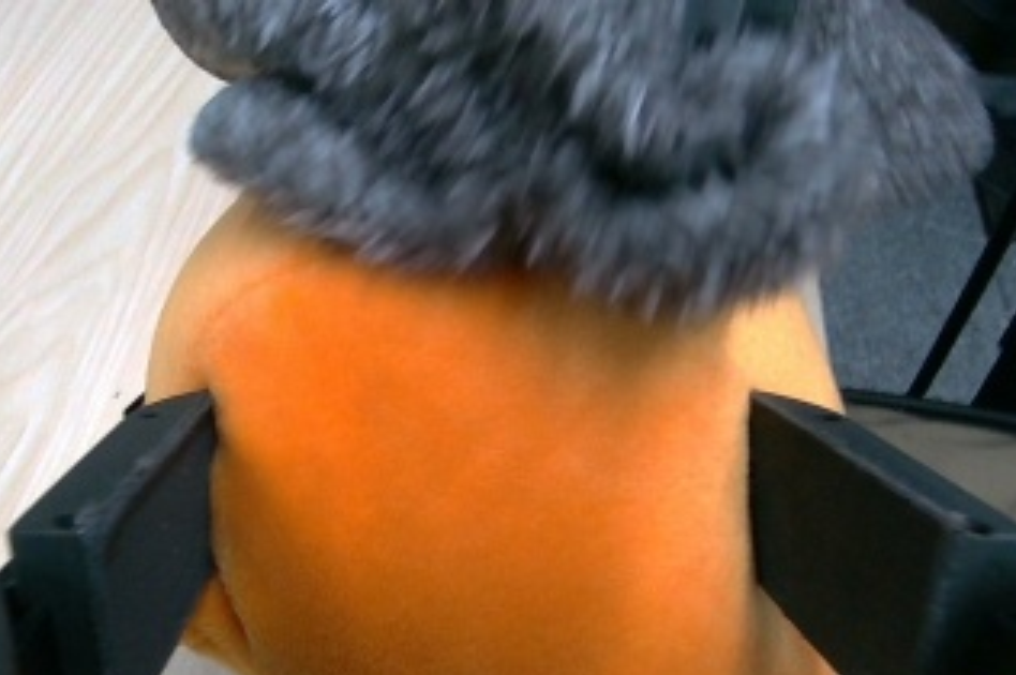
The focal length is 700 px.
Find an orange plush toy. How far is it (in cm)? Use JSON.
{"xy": [483, 319], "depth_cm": 7.8}
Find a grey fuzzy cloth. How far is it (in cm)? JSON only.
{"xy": [583, 143], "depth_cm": 7.7}
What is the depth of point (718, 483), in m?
0.084
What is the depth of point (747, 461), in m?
0.087
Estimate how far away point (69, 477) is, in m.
0.071
